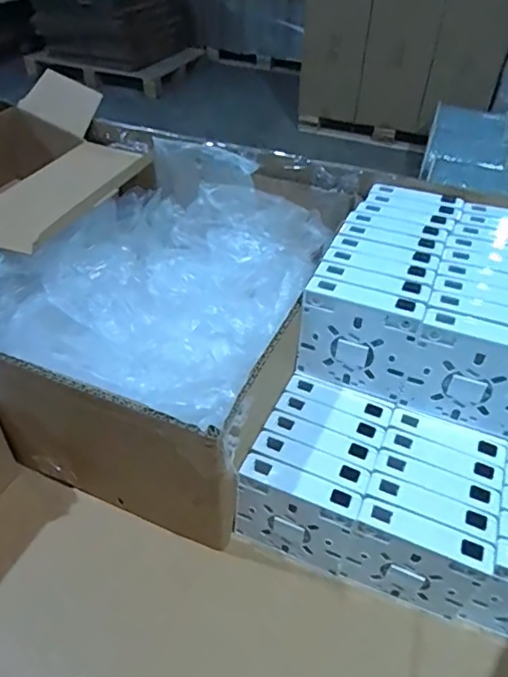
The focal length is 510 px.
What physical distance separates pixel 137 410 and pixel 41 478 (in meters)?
0.188

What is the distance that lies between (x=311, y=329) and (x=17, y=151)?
0.424 m

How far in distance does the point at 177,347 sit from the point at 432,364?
0.609 ft

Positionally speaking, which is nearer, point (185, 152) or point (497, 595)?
point (497, 595)

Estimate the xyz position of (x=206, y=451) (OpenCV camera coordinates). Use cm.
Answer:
(-2.8, 6.8, 30.6)

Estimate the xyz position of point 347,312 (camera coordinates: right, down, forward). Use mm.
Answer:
(68, -19, 370)

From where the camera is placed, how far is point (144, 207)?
1.801 feet

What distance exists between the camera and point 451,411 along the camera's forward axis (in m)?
0.388

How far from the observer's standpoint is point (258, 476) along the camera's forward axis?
14.01 inches

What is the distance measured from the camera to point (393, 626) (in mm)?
364

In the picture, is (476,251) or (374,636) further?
(476,251)

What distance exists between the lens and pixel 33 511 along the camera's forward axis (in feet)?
1.373

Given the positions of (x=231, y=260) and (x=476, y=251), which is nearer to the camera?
(x=476, y=251)

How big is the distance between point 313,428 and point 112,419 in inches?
5.88

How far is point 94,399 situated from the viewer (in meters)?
0.319

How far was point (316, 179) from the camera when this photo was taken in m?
0.520

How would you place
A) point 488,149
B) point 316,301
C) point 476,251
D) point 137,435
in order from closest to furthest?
point 137,435, point 316,301, point 476,251, point 488,149

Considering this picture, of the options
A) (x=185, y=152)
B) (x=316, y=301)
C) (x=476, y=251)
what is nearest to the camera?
(x=316, y=301)

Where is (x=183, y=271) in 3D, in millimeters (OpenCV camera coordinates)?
(-61, -59, 441)

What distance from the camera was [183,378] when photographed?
357mm

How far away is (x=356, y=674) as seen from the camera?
343 millimetres

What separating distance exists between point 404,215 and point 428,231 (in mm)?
29

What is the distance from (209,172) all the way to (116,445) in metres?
0.314
